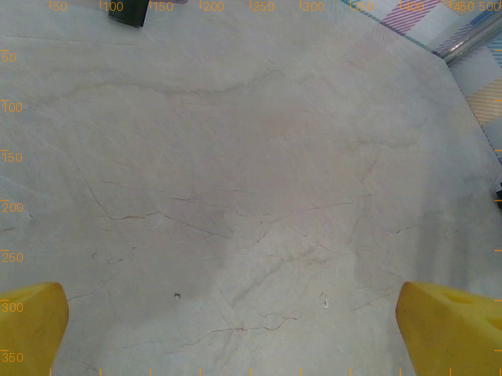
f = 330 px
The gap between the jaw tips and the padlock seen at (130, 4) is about twenty-nine centimetres.
